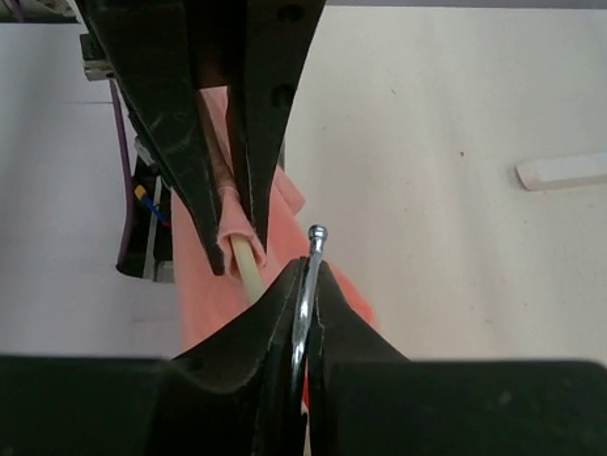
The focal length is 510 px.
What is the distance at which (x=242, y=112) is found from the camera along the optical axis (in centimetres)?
16.8

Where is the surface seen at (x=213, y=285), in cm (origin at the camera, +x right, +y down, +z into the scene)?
(-3.6, 2.3, 21.3)

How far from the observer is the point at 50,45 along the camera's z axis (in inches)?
26.73

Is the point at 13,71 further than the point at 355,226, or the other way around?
the point at 13,71

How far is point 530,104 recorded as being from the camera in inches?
24.59

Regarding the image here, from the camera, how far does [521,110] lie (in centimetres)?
62.0

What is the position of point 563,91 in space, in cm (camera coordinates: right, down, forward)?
(33.4, -17.6, 63.4)

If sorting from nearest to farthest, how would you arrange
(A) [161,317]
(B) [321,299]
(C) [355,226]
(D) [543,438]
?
(D) [543,438], (B) [321,299], (A) [161,317], (C) [355,226]

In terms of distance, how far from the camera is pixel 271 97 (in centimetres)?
16.5

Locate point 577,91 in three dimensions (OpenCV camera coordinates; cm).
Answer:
(35.3, -17.6, 63.4)

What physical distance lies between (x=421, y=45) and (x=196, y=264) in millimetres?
560

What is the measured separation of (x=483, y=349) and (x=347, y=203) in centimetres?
20.5

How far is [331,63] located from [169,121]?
1.756ft

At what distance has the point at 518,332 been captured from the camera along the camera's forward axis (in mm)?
496

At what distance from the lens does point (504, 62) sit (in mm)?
657

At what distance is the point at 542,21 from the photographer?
69.1 centimetres

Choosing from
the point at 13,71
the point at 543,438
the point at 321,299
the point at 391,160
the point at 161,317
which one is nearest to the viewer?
the point at 543,438

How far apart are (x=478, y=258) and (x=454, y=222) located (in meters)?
0.048

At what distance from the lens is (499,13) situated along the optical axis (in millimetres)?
698

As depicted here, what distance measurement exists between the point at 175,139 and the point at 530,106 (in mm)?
574

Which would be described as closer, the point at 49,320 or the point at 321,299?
the point at 321,299

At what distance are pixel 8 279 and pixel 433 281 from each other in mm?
431

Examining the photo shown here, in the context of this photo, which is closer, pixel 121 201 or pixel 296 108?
pixel 121 201
